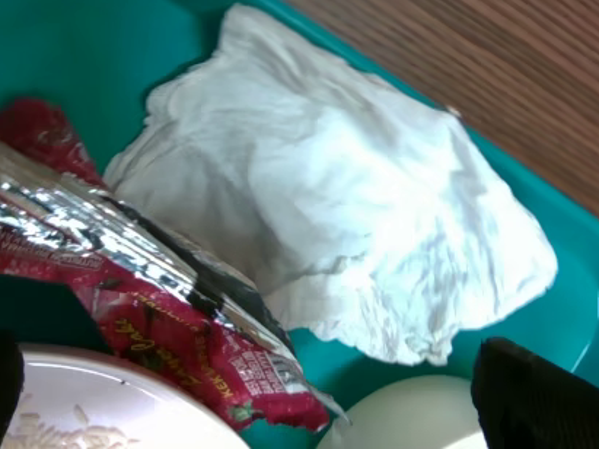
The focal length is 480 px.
Prompt: Check the wrist cam and decide if the hand goes up or down to aim at the teal tray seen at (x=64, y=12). Reply in plain English.
Response: In the picture, up.

